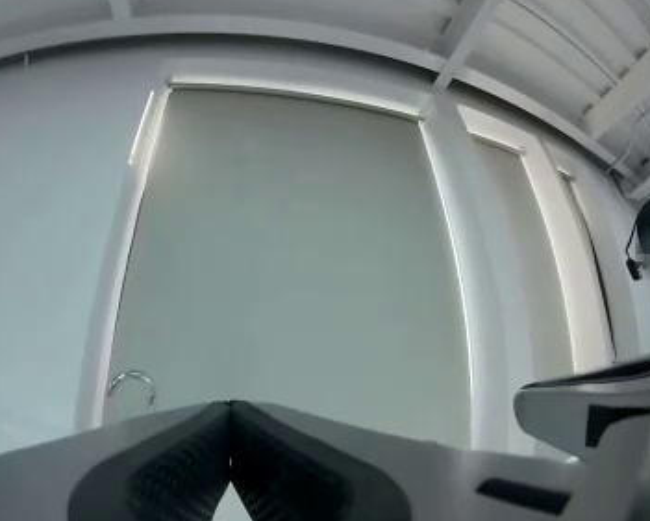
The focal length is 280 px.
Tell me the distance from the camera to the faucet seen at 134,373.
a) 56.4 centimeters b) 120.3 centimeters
a
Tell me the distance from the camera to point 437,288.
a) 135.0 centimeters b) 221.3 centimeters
a
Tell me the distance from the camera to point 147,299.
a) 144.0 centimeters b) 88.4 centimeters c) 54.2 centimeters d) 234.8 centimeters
b
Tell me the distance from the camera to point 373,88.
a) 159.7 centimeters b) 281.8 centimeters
a
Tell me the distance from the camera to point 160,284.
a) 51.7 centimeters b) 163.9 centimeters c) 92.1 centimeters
c
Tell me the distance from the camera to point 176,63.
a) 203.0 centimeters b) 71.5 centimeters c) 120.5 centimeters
c
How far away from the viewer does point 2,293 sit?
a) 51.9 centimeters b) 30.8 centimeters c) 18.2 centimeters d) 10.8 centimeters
a
